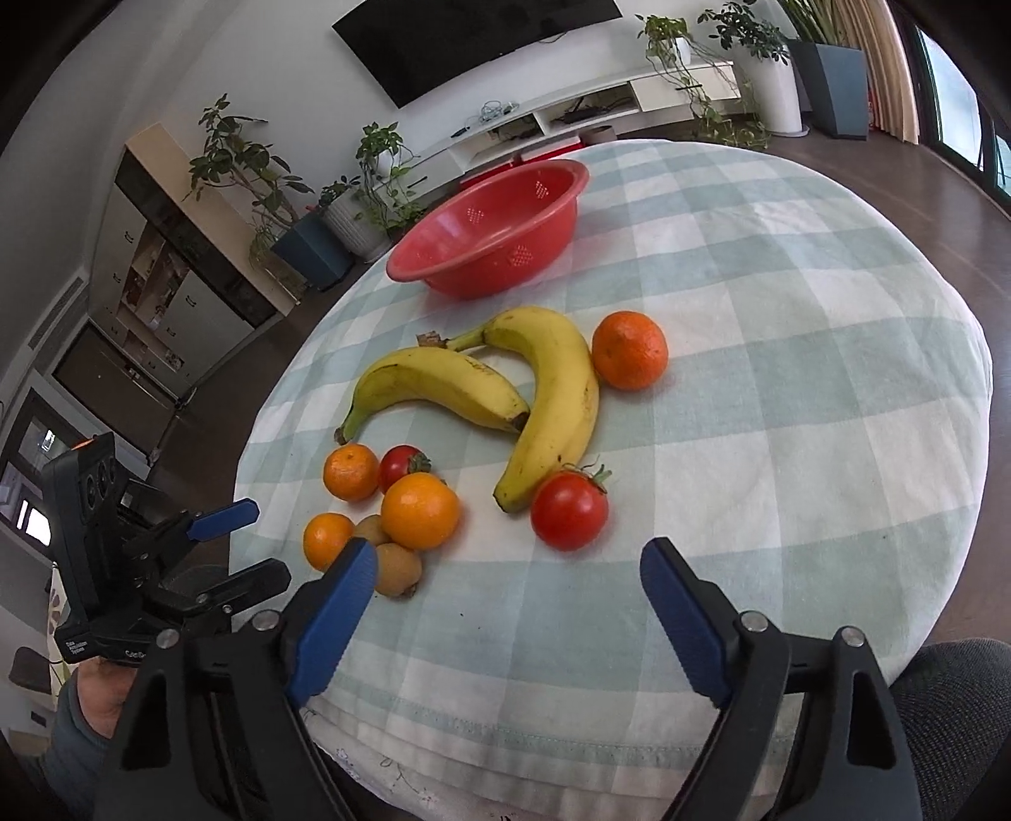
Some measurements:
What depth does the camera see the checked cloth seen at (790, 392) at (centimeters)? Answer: 14.2 centimeters
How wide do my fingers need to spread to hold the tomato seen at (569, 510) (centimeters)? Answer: 3.0 centimeters
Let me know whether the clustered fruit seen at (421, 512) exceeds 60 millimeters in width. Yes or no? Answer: No
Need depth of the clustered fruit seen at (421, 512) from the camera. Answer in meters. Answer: 0.172 meters
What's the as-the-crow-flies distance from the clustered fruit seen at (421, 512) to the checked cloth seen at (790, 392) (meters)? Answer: 0.180 meters
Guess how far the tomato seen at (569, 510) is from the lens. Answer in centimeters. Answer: 14.2 centimeters
